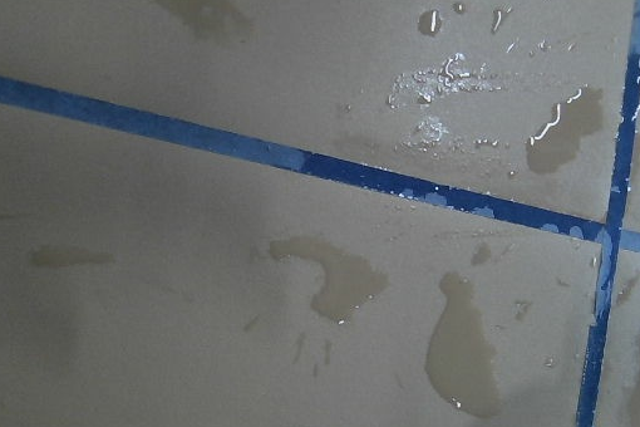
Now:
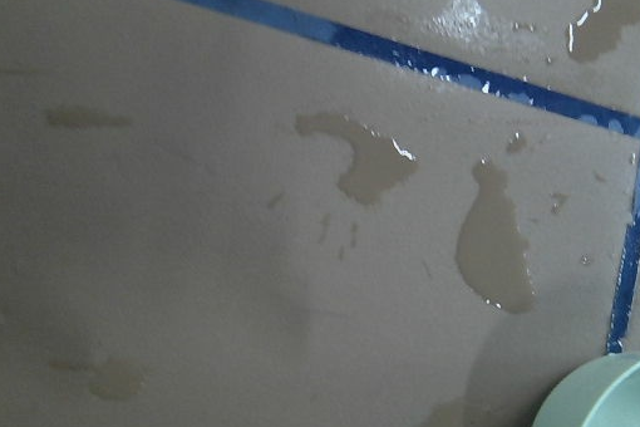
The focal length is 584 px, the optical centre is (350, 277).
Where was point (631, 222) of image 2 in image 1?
[594, 323]
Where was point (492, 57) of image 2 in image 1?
[456, 174]
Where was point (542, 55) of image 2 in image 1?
[504, 169]
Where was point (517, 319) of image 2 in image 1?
[486, 422]
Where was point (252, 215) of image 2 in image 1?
[228, 339]
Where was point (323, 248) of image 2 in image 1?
[297, 366]
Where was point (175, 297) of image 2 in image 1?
[153, 422]
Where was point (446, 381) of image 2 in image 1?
out of view
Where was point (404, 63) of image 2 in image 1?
[372, 186]
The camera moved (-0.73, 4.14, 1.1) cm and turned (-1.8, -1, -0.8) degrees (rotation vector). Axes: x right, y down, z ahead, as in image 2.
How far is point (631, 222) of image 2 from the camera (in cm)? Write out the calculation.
Match in image 1: (594, 323)
Lens distortion: small
With the camera's turn undone = (594, 323) rotated by (1.8, 1, 0.8) degrees = (605, 308)
Disparity in y = 308 - 222 = 86 px
Pixels from centre = 308 - 277 = 31 px
Depth = (focal length * move down - pixels from centre * move ahead) / disparity = (584 * 4.14 - 31 * 1.1) / 86 = (2417.76 - 34.1) / 86 = 2383.66 / 86 = 27.7 cm
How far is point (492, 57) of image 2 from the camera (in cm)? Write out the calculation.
Match in image 1: (456, 174)
Lens distortion: small
With the camera's turn undone = (456, 174) rotated by (1.8, 1, 0.8) degrees = (469, 156)
Disparity in y = 156 - 57 = 99 px
Pixels from centre = 156 - 277 = -121 px
Depth = (focal length * move down - pixels from centre * move ahead) / disparity = (584 * 4.14 - (-121) * 1.1) / 99 = (2417.76 - (-133.1)) / 99 = 2550.86 / 99 = 25.8 cm
